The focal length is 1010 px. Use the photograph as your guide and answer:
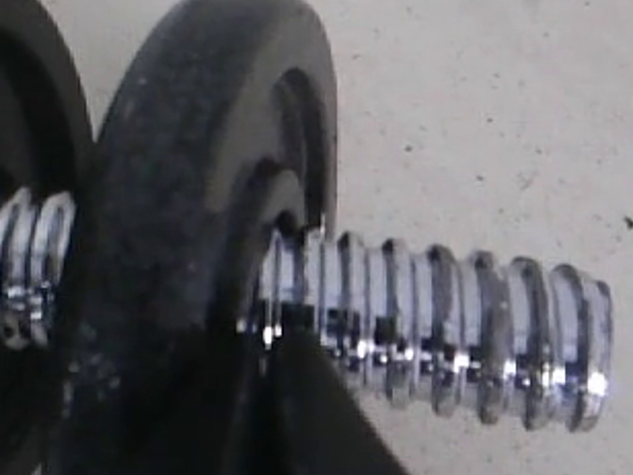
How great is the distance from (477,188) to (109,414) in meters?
0.125

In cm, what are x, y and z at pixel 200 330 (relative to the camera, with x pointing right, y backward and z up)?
(-1.1, -10.1, -0.9)

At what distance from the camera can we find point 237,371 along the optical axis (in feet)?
0.340

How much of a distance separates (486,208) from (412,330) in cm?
8.9

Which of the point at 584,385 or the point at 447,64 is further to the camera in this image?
the point at 447,64

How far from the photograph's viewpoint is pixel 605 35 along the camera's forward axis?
22.0 centimetres

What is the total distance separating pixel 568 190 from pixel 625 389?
0.040 m

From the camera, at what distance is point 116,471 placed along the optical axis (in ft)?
0.315

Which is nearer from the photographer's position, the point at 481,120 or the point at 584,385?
the point at 584,385

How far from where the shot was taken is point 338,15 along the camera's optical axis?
0.726 ft

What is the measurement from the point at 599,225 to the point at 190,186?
12.3 centimetres

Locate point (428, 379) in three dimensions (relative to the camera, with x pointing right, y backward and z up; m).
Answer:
(0.013, -0.121, -0.016)

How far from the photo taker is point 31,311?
0.397 ft

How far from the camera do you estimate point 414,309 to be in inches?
4.74

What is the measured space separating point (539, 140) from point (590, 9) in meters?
0.035

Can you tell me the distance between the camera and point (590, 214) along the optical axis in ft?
0.671

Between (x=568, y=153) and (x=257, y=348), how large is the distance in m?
0.117

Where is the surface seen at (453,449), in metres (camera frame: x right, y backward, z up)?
(0.024, -0.187, -0.037)

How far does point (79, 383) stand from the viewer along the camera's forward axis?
96 mm

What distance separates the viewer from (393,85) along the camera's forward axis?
21.5 centimetres
